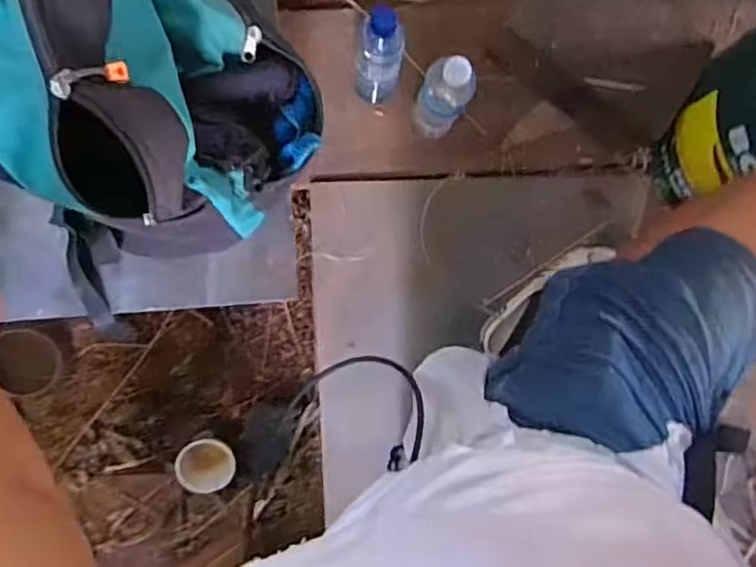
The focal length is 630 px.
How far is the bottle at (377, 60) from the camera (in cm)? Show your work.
Edges: (383, 4), (376, 104)
Real size: about 13.2 cm
Size in pixels = sqrt((383 - 376)^2 + (104 - 4)^2) = 100 px
Depth = focal length * real size / size in pixels = 630 * 13.2 / 100 = 83.2 cm
